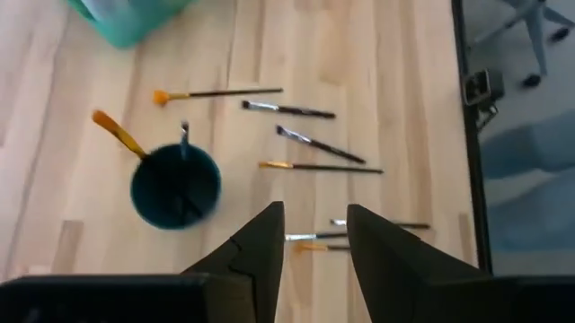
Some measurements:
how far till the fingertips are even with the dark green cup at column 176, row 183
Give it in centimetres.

Around 21.3 cm to go.

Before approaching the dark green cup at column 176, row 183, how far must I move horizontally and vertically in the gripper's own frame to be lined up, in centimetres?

You'd move 14.3 cm to the left and 8.1 cm down.

